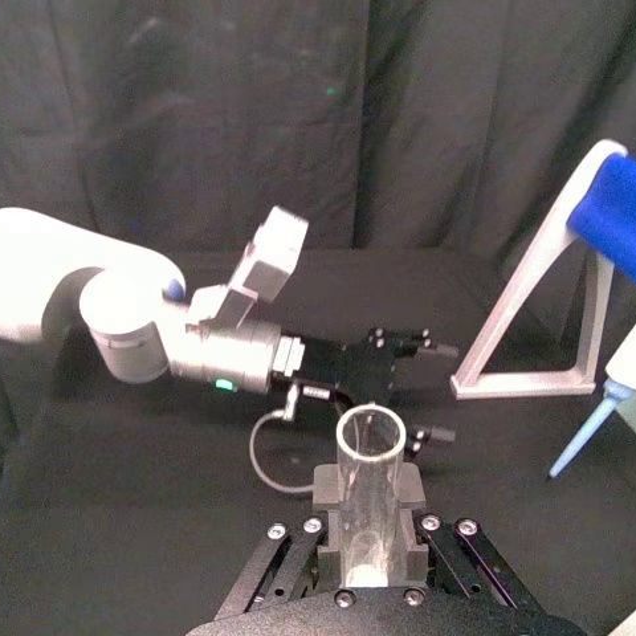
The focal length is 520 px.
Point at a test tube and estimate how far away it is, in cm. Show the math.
Location: (370, 431)
Edges: (341, 495), (398, 495)
Size in pixels = 398 - 341 = 57 px
Actual size ≈ 1.5 cm
Depth = focal length * actual size / size in pixels = 520 * 1.5 / 57 = 13.7 cm
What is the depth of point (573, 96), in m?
0.71
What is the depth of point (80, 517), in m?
0.42
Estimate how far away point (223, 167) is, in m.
0.74
